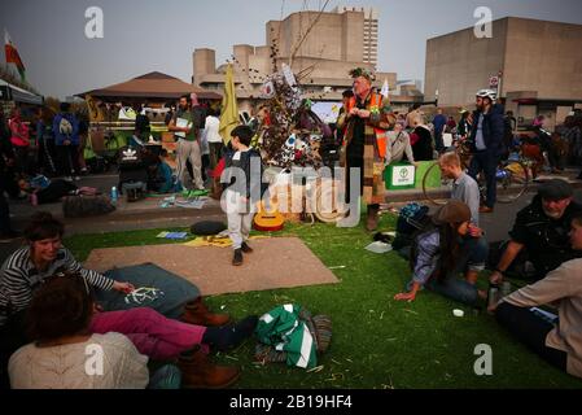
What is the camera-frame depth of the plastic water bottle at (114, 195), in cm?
805.5
